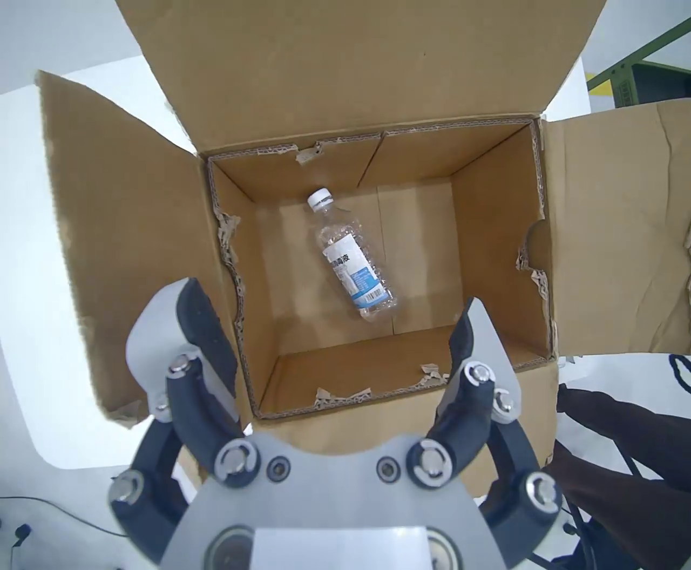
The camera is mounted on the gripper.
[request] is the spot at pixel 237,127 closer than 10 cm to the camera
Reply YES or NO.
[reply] NO.
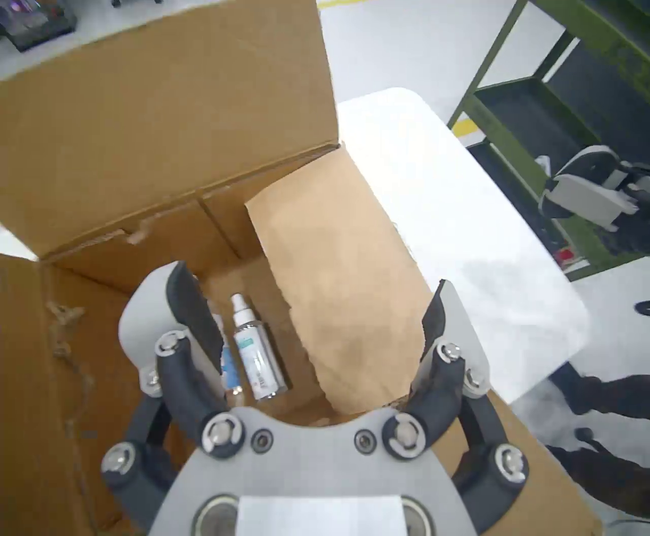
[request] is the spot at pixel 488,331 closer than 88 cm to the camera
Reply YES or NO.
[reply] YES.
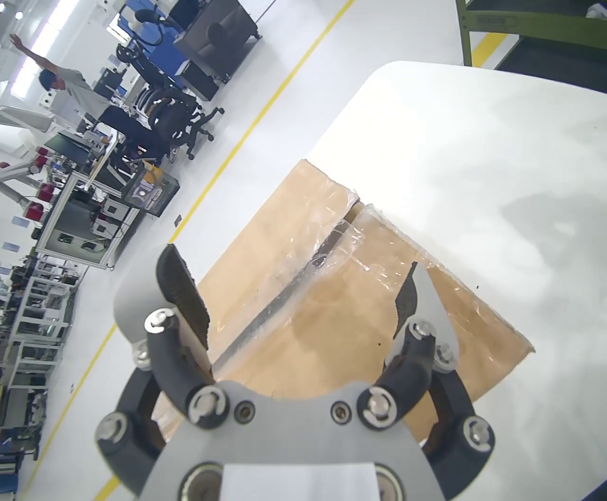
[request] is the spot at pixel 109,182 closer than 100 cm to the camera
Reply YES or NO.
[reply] NO.
